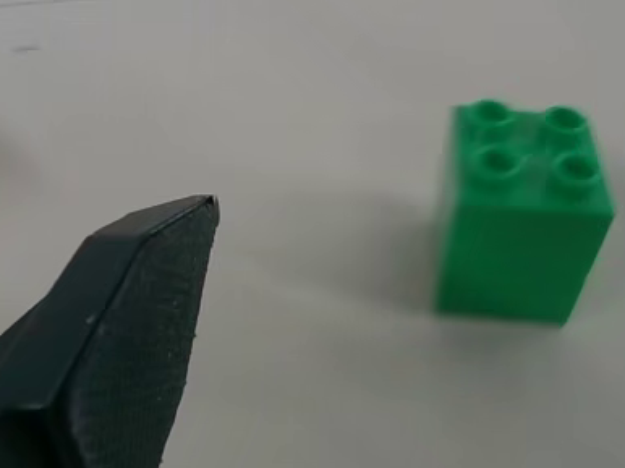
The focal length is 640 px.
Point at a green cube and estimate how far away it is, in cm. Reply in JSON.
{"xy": [525, 219], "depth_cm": 13.2}
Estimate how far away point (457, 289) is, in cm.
14.7
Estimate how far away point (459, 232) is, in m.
0.137
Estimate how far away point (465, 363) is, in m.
0.136
